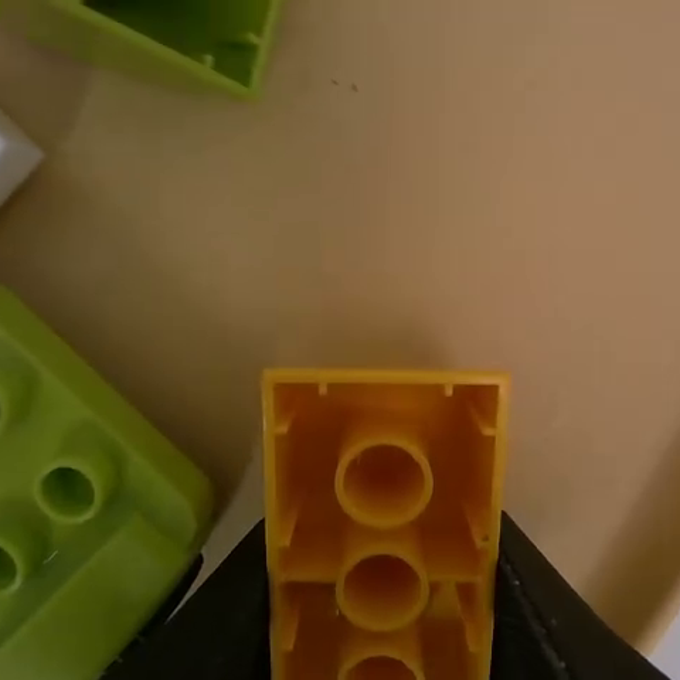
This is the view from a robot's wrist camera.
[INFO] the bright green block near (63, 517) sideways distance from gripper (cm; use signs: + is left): +4.0
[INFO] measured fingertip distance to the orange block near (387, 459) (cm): 2.2
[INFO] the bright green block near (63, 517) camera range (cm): 6.8
